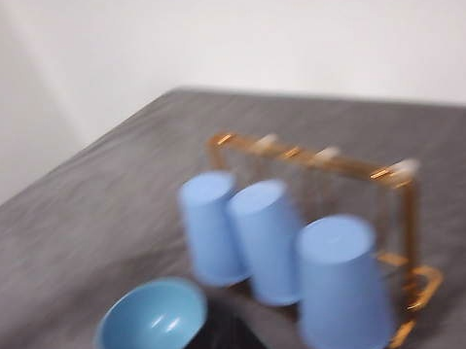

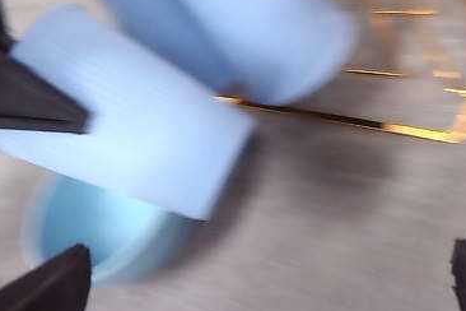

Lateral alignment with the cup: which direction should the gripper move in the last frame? left
